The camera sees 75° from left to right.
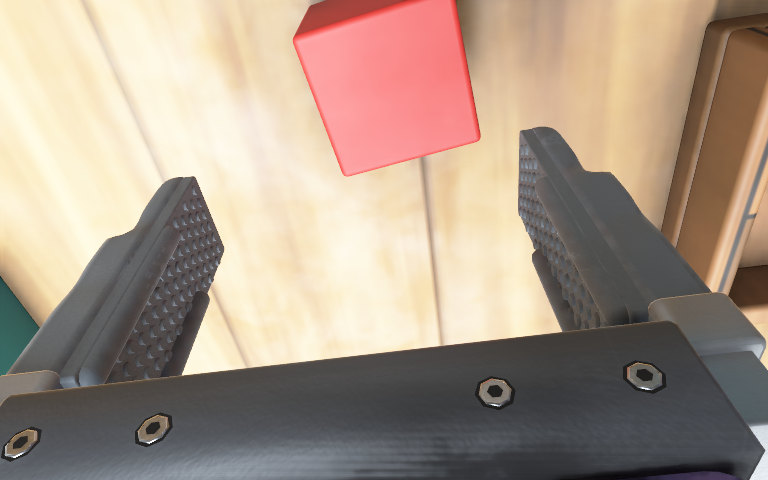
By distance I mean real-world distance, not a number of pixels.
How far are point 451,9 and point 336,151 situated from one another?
0.057 metres

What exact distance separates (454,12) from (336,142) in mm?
55

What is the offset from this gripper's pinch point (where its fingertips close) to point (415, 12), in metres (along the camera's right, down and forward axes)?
(0.016, -0.052, -0.007)

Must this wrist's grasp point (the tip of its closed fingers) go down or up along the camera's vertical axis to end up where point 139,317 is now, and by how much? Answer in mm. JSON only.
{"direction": "down", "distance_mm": 31}

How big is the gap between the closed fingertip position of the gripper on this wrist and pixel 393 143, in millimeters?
27

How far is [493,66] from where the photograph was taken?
0.670 feet

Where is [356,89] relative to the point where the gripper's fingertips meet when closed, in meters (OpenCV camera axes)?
(-0.002, -0.034, 0.005)

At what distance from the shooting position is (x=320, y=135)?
220 millimetres

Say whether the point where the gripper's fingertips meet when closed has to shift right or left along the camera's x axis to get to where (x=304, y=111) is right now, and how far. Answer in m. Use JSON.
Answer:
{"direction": "left", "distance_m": 0.027}

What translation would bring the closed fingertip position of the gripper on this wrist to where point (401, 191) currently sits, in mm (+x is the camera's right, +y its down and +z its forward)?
(15, -9, 85)

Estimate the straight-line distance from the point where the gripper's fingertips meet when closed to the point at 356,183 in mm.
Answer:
83

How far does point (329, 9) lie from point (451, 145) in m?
0.062

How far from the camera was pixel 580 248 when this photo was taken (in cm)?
9.7

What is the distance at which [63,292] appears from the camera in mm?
268

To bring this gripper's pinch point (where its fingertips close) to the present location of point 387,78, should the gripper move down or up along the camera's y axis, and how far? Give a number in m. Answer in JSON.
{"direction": "up", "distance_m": 0.036}

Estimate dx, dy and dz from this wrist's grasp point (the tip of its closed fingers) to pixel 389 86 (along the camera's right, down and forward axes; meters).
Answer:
(0.009, -0.034, 0.005)

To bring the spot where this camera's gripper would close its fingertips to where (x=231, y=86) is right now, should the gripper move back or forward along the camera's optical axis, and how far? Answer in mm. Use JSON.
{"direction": "forward", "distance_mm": 54}

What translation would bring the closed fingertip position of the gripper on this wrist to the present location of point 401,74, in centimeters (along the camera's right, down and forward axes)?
(1.2, -3.7, 0.3)

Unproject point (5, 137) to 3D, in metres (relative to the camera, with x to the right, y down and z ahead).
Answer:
(-0.165, -0.045, 0.217)

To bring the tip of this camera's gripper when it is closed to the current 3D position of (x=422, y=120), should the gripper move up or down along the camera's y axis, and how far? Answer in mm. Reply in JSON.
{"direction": "up", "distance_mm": 25}
